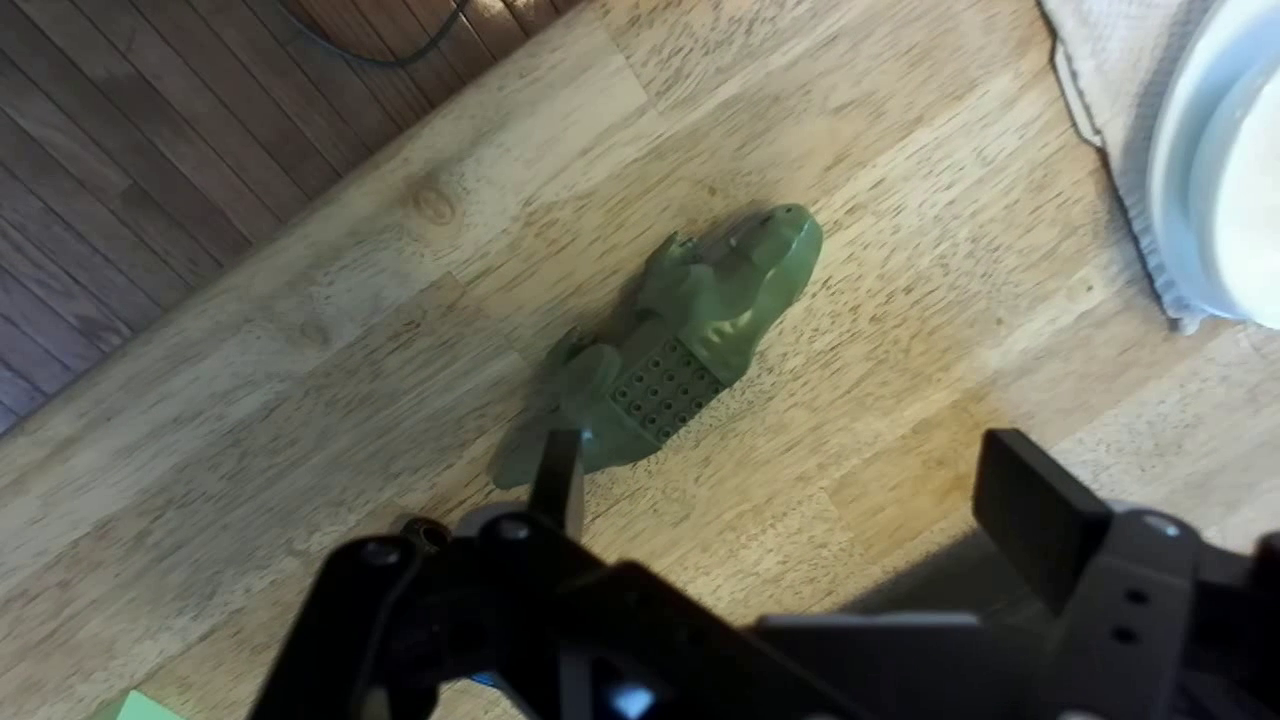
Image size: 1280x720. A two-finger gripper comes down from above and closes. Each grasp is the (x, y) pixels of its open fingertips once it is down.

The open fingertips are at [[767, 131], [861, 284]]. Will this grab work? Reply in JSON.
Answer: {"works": false, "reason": "slips"}

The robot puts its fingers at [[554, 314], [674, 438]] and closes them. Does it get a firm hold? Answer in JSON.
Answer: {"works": true}

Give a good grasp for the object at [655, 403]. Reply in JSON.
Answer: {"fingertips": [[605, 251], [745, 391]]}

